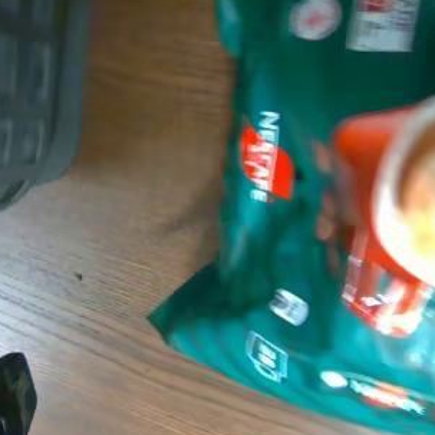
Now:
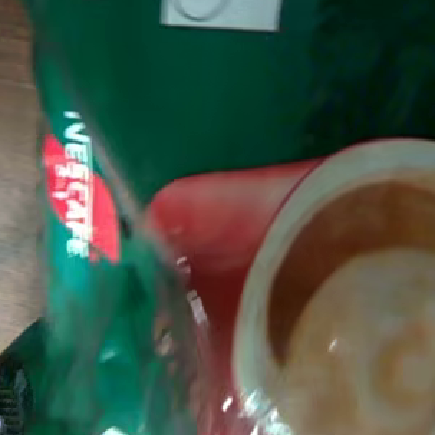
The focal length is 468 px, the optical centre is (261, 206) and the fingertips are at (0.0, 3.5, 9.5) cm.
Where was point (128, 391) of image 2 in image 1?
[295, 269]
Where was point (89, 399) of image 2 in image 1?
[269, 277]
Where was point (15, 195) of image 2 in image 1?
[195, 185]
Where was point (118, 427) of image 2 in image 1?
[288, 290]
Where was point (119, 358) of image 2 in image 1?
[289, 250]
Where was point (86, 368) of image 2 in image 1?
[264, 261]
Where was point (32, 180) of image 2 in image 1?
[209, 174]
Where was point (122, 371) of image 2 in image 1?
[291, 258]
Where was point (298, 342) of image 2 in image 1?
[411, 196]
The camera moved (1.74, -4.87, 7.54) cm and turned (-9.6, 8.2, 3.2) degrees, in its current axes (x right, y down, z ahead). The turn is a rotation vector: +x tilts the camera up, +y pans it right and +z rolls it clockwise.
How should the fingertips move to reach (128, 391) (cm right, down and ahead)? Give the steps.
Same point in image 1: (295, 269)
Lens distortion: small
With the camera's turn undone = (295, 269) rotated by (9.6, -8.2, -3.2) degrees = (229, 190)
Parallax in y = 190 - 391 = -201 px
Pixels from centre = 190 - 206 = -16 px
Depth = (focal length · move down - pixels from centre · move ahead) / parallax = (468 · (-4.87) - (-16) · 7.54) / (-201) = (-2279.16 - (-120.64)) / (-201) = -2158.52 / (-201) = 10.7 cm
Right of the camera = (x - centre x) · depth / focal length = (128 - 261) · 10.7 / 468 = -3.0 cm
Down from the camera = (y - centre y) · depth / focal length = (391 - 206) · 10.7 / 468 = 4.2 cm
Offset = (right, down, depth) - fingertips = (-3.0, 4.2, 10.7) - (0.0, 3.5, 9.5) = (-3.0, 0.7, 1.2) cm
If I closed now, would that point be between the fingertips? maybe
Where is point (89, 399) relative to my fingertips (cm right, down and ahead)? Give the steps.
Same point in image 1: (269, 277)
Lens distortion: small
With the camera's turn undone = (269, 277) rotated by (9.6, -8.2, -3.2) degrees = (204, 200)
Parallax in y = 200 - 399 = -199 px
Pixels from centre = 200 - 206 = -6 px
Depth = (focal length · move down - pixels from centre · move ahead) / parallax = (468 · (-4.87) - (-6) · 7.54) / (-199) = (-2279.16 - (-45.24)) / (-199) = -2233.92 / (-199) = 11.2 cm
Right of the camera = (x - centre x) · depth / focal length = (89 - 261) · 11.2 / 468 = -4.1 cm
Down from the camera = (y - centre y) · depth / focal length = (399 - 206) · 11.2 / 468 = 4.6 cm
Offset = (right, down, depth) - fingertips = (-4.1, 4.6, 11.2) - (0.0, 3.5, 9.5) = (-4.1, 1.1, 1.7) cm
If I closed now, would that point be between the fingertips? no
